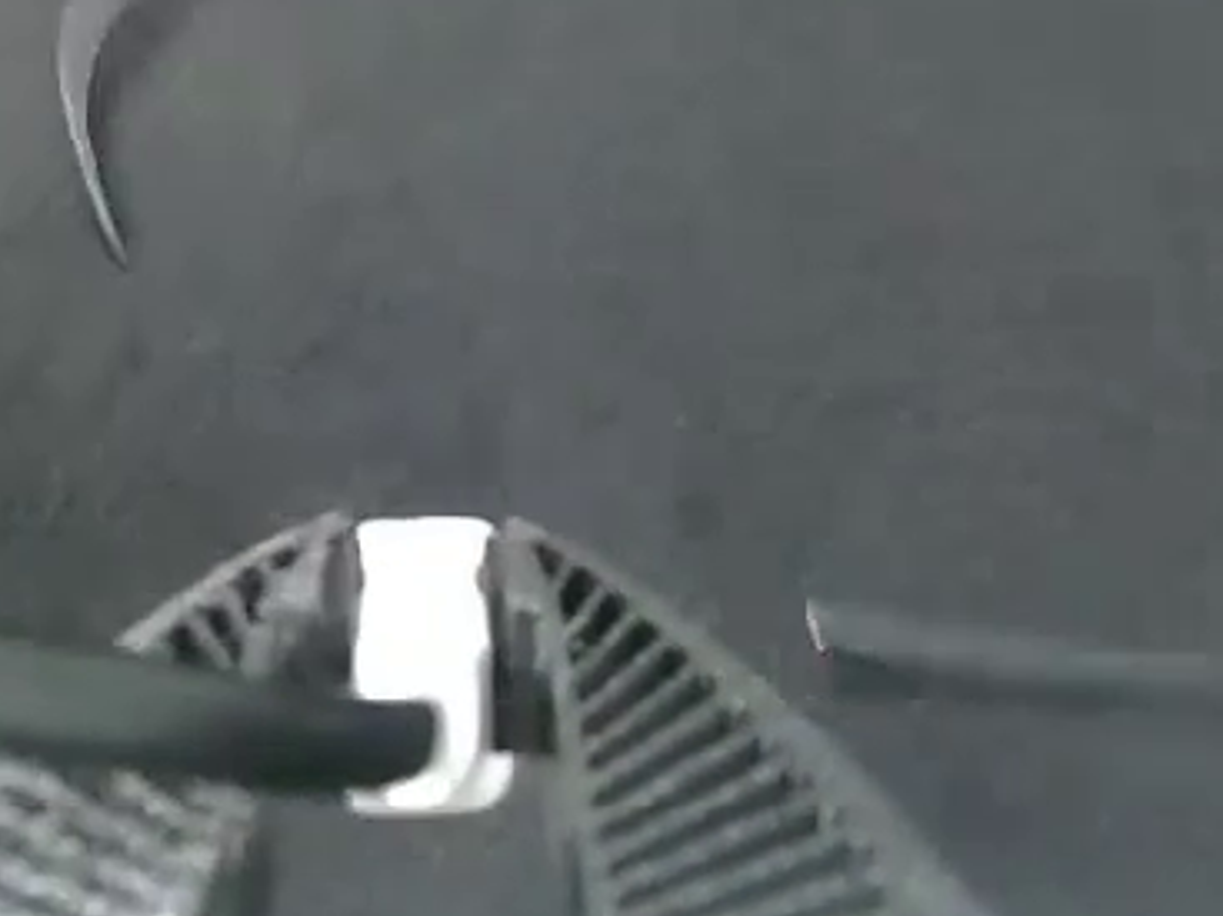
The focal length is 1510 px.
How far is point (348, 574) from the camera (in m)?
0.119
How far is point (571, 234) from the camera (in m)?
0.245
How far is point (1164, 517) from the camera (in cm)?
21.3
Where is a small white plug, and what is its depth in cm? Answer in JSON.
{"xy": [431, 664], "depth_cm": 11.3}
